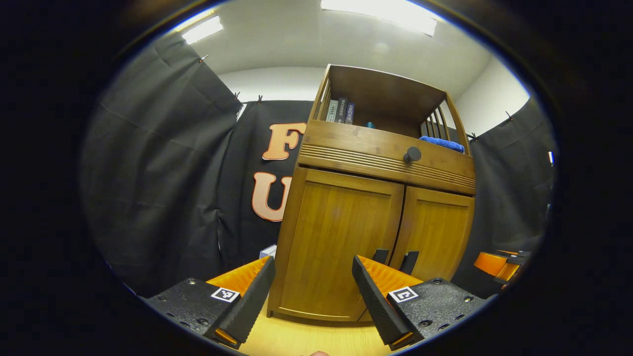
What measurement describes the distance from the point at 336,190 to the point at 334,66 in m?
0.65

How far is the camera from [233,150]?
0.99 metres

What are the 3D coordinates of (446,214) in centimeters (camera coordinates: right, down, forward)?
(32.9, 10.0, 28.7)

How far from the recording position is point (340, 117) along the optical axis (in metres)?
0.64

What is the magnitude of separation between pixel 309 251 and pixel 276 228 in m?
0.64

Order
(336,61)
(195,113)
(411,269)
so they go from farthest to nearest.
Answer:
(336,61), (195,113), (411,269)

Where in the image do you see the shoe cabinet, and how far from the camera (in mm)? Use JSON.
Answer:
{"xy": [370, 217], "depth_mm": 353}

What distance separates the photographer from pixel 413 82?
51.5cm

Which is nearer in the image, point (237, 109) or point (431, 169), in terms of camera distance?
point (431, 169)

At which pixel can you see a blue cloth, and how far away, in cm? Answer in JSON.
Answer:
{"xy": [442, 143], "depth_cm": 39.2}

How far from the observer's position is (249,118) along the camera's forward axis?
1048mm

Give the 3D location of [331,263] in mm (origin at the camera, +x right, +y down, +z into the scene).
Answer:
(39, 234, 341)

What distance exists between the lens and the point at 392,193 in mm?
356

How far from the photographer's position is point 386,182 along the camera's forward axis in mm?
361

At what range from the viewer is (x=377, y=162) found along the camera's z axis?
1.219ft

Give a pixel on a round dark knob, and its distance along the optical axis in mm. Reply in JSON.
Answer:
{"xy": [412, 155], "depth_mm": 333}

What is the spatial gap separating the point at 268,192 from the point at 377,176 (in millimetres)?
755

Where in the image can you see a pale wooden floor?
[316, 338]

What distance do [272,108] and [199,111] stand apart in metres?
0.57

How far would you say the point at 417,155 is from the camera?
331 millimetres

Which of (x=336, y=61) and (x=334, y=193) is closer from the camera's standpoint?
(x=334, y=193)
